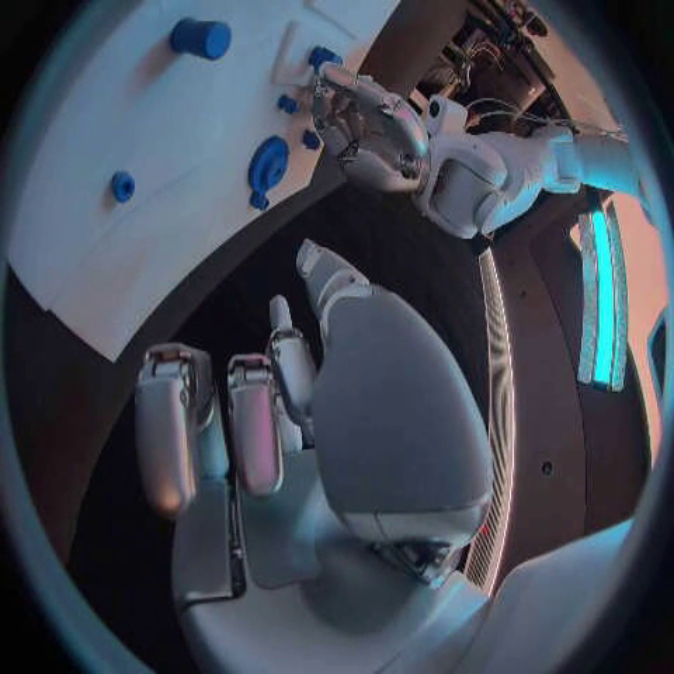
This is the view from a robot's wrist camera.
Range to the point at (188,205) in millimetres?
128

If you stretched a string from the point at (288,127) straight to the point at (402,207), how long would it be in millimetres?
1441

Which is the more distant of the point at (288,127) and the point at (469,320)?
point at (469,320)

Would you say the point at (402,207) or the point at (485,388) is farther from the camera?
point at (402,207)

